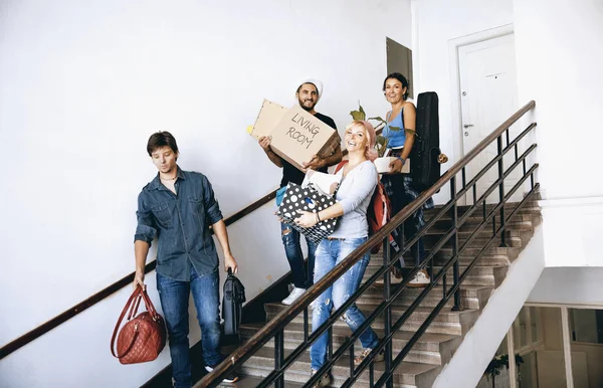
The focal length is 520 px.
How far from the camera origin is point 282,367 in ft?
5.63

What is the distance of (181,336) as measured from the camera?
2.69 m

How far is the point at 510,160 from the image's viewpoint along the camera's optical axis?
16.3 feet

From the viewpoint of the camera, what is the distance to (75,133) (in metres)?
2.76

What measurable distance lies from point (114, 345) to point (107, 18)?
1811 millimetres

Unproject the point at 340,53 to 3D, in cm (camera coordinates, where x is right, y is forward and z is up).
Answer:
(36, 474, 129)

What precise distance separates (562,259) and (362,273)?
1.90 metres

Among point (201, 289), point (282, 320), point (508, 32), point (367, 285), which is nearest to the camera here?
point (282, 320)

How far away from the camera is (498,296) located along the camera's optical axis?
9.72 feet

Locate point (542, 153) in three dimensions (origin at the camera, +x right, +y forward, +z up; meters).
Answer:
(1.69, 3.62, 0.29)

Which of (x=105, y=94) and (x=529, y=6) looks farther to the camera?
(x=529, y=6)

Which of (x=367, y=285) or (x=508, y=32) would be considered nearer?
(x=367, y=285)

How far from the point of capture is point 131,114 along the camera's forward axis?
3.02 m

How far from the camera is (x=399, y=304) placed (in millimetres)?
2973

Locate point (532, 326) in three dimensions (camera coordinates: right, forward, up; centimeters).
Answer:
(289, 646, -166)

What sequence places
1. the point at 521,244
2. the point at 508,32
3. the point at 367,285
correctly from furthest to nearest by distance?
the point at 508,32, the point at 521,244, the point at 367,285

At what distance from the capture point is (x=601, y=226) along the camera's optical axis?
335 centimetres

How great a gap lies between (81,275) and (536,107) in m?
3.15

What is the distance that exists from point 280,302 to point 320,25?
2407 mm

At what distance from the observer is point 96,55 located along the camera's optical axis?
286 cm

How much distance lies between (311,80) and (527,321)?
4.92 meters

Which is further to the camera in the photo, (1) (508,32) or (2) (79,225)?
(1) (508,32)

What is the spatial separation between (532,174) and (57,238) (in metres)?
3.02
